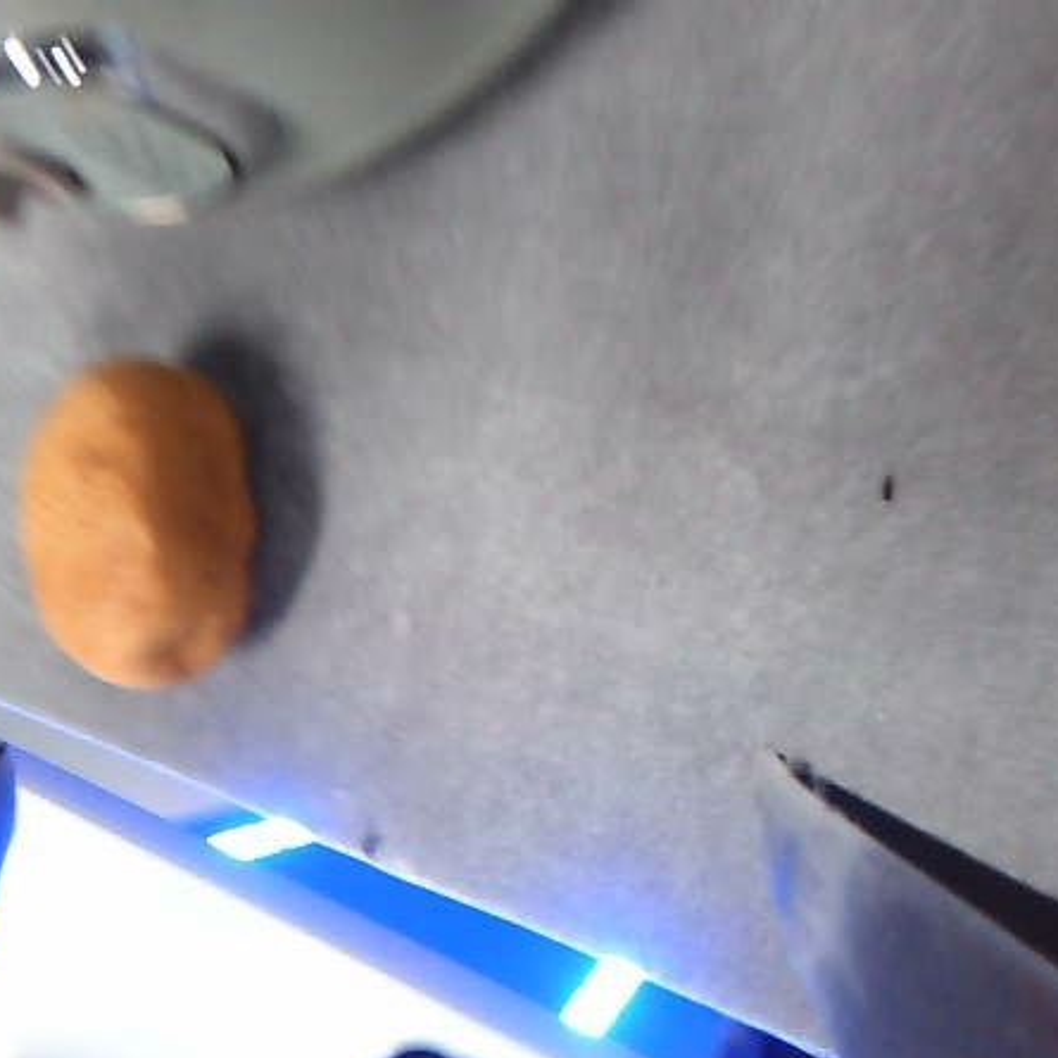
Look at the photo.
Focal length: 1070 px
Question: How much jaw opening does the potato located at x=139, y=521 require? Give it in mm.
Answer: roughly 67 millimeters

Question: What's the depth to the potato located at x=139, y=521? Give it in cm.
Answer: Roughly 28.1 centimeters.

